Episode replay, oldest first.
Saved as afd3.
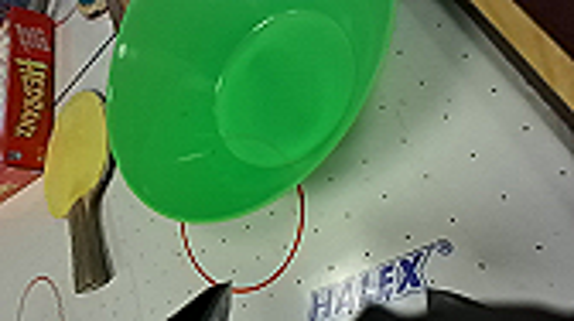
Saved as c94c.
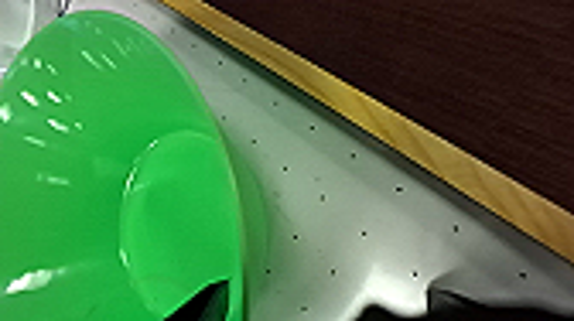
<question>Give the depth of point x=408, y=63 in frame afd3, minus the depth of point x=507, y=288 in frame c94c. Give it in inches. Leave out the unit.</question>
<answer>2.9</answer>
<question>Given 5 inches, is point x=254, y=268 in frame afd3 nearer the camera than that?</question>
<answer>No.</answer>
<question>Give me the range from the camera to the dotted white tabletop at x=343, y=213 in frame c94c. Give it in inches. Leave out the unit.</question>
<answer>5.7</answer>
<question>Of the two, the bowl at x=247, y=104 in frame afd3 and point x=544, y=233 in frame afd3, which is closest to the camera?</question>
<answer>point x=544, y=233 in frame afd3</answer>
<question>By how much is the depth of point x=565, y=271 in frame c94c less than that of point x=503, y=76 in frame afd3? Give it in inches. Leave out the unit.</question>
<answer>2.1</answer>
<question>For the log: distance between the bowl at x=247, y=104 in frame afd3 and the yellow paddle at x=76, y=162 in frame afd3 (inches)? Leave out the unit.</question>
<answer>10.6</answer>
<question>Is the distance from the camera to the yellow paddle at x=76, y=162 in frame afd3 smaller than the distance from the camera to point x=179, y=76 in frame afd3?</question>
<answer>No.</answer>
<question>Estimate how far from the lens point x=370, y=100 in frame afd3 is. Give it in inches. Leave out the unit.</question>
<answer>7.7</answer>
